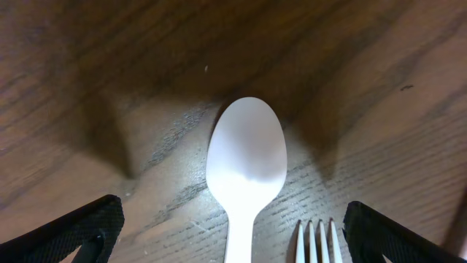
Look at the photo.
What's the distance between the gripper's fingertips and the white plastic fork, in metres?
0.048 m
what depth is the white utensil at <246, 153> at
Use metres.
0.097 m
How far do I need to slide sideways to line up with the white utensil at <246, 153>, in metres?
right: 0.006 m
Homework: in the wrist camera image, how far above or below the gripper axis is the white utensil at <246, 153>, in metres?
up: 0.022 m
